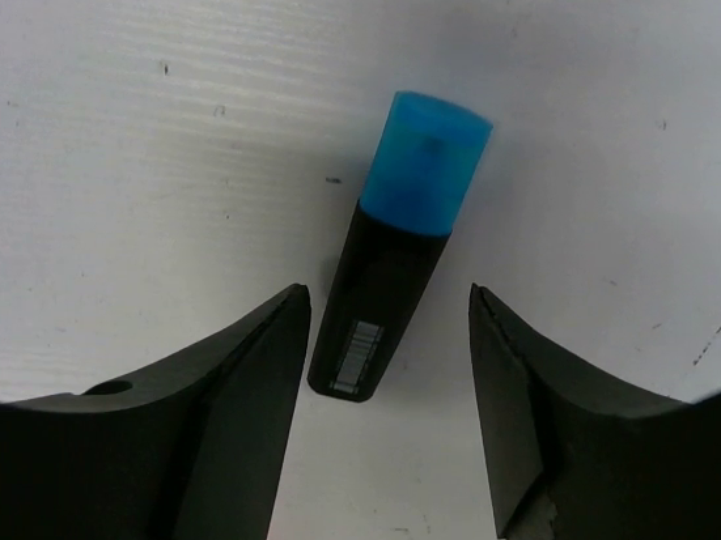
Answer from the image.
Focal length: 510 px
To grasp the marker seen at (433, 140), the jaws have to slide right.
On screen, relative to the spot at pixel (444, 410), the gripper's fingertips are higher.
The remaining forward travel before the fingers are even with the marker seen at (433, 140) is 1.7 cm.
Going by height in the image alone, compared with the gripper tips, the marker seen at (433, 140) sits higher.
